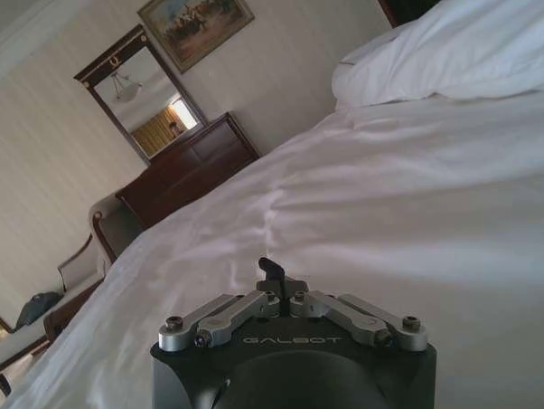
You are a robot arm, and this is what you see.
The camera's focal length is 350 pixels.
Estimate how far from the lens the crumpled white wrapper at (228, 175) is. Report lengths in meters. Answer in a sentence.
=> I don't see a crumpled white wrapper.
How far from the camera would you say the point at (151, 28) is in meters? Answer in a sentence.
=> It's about 2.98 m away.
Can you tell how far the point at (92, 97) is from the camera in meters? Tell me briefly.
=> Roughly 3.11 m.
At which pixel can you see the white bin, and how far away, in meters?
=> The camera can't see the white bin from here.
